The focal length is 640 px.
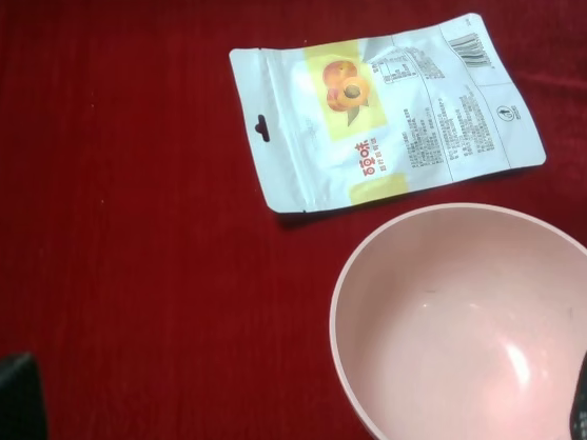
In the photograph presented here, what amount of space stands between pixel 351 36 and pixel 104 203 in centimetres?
23.5

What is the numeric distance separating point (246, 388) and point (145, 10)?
1.081 ft

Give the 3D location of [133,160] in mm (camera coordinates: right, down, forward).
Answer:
(-112, -42, 449)

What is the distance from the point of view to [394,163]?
0.43 m

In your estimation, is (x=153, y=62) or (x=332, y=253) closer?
(x=332, y=253)

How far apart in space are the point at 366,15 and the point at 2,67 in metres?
0.29

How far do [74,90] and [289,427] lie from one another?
0.30 meters

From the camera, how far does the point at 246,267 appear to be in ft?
1.33

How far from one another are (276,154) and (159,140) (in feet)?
0.29

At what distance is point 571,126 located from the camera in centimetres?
46.6

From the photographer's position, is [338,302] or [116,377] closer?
[338,302]

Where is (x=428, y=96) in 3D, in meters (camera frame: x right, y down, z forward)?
(0.094, -0.087, 0.452)

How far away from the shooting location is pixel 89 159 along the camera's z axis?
17.68 inches

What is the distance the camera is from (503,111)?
45.8cm

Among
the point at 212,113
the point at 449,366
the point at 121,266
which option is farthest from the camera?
the point at 212,113

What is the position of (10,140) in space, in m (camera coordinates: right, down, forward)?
(-0.201, -0.056, 0.457)

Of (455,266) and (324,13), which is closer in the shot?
(455,266)

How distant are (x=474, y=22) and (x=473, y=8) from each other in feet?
0.07

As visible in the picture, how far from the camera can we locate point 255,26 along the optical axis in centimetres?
52.0

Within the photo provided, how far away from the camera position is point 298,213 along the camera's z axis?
41.7 cm

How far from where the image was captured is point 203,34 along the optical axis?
0.52 m

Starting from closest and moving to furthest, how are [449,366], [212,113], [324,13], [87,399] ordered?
[87,399] → [449,366] → [212,113] → [324,13]

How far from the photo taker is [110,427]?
0.12 meters
